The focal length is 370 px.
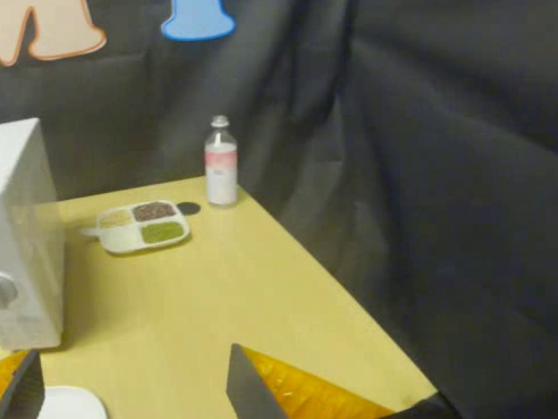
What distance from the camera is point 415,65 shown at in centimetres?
70.9

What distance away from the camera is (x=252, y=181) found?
2.893 feet

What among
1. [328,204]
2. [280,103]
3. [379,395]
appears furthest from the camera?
[328,204]

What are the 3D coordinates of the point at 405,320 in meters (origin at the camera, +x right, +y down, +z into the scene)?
(0.363, 0.317, 0.894)

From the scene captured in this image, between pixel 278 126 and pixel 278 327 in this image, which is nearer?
pixel 278 327

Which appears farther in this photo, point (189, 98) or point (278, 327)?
point (189, 98)

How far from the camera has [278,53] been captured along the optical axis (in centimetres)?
75.9

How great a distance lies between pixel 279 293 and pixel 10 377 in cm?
42.2

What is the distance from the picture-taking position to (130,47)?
23.34 inches

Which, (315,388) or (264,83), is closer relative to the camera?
(315,388)

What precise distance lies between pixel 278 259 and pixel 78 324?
1.027ft

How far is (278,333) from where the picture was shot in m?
0.429

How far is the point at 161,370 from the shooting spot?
0.352 meters

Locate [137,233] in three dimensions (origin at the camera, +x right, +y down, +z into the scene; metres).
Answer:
(-0.239, 0.047, 0.581)

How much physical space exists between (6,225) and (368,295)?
94.2cm

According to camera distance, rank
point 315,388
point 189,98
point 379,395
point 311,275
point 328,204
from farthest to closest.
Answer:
point 328,204
point 189,98
point 311,275
point 379,395
point 315,388

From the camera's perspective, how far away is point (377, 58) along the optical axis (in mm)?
784

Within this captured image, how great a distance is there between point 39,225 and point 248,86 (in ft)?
1.842

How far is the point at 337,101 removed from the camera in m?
0.909

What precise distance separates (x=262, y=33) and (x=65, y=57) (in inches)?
16.48

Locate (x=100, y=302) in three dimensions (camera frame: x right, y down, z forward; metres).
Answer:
(-0.234, 0.148, 0.434)

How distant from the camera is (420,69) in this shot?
70.5 centimetres

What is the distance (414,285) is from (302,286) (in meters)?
0.478
